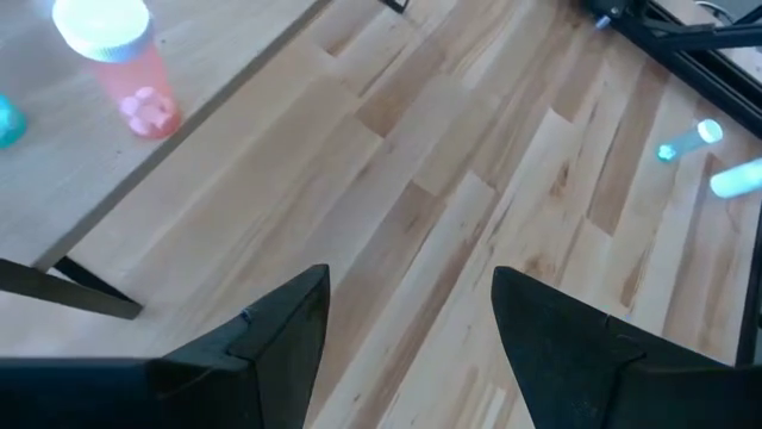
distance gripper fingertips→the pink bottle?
roughly 12.7 centimetres

